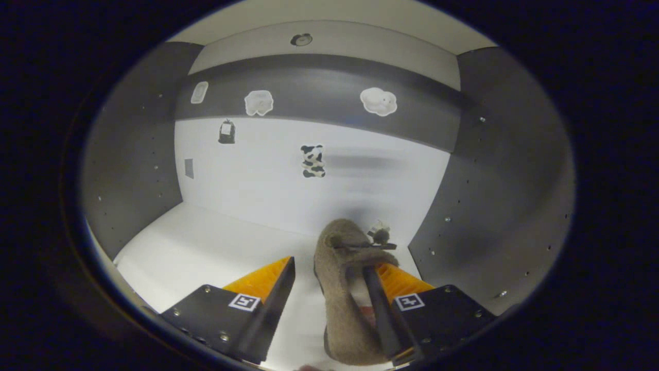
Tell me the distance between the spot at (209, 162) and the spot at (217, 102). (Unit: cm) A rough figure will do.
It's about 12 cm.
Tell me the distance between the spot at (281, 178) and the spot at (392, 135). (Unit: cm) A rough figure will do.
It's about 17 cm.
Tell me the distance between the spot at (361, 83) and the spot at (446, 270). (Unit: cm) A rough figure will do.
It's about 29 cm.
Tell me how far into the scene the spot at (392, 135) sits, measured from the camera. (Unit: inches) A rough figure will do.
8 in.
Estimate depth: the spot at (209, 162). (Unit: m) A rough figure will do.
About 0.22 m.
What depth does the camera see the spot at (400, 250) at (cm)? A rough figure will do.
The camera is 27 cm from the spot at (400, 250).
